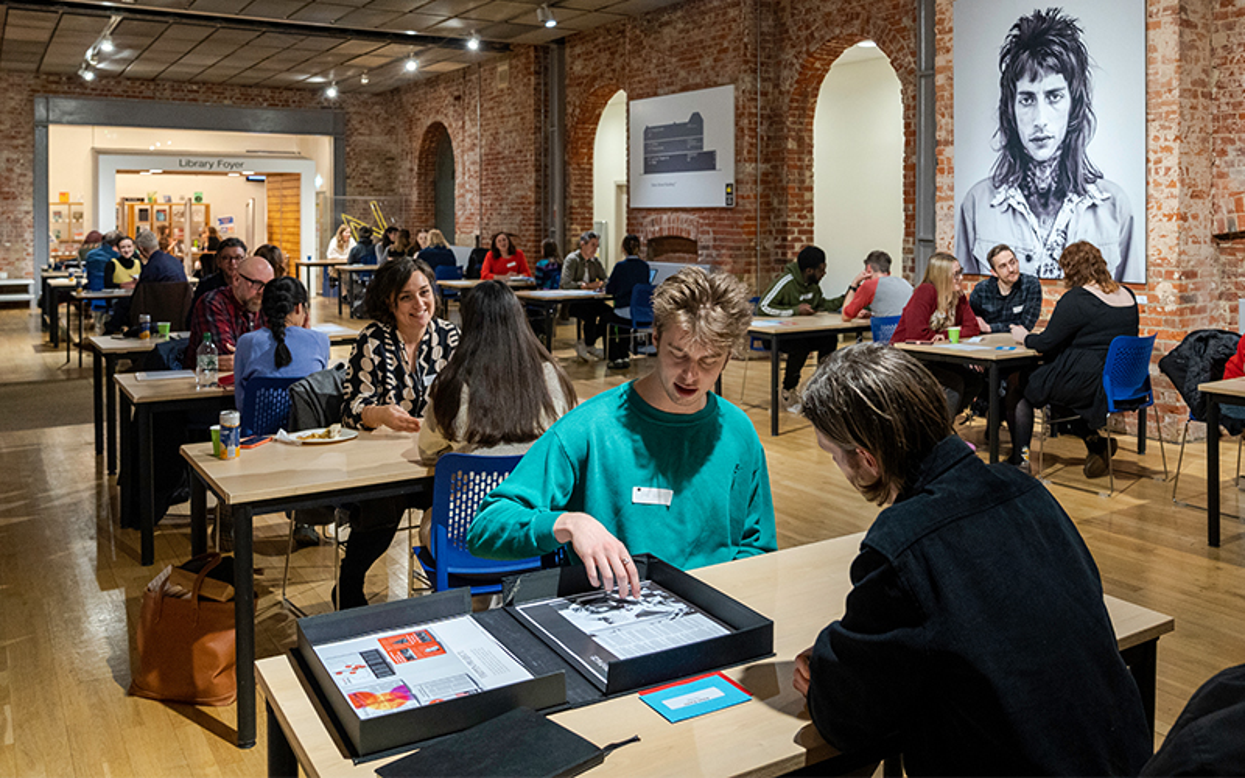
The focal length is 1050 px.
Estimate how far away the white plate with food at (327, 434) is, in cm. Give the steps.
Edge pixels: (297, 438), (357, 430)
Real size ~ 21.5 cm
Size in the image = sqrt((357 - 297)**2 + (438 - 430)**2) = 61 px
Depth = focal length * real size / size in the image = 1050 * 21.5 / 61 = 370.1 cm
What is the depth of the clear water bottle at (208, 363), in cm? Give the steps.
Edge pixels: (206, 331), (206, 386)
Real size ~ 25.3 cm
Size in the image = 386 - 331 = 55 px
Depth = focal length * real size / size in the image = 1050 * 25.3 / 55 = 483.0 cm
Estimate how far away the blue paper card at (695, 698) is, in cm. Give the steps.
Edge pixels: (639, 696), (751, 698)
Real size ~ 17.3 cm
Size in the image = sqrt((751 - 639)**2 + (698 - 696)**2) = 112 px
Depth = focal length * real size / size in the image = 1050 * 17.3 / 112 = 162.2 cm
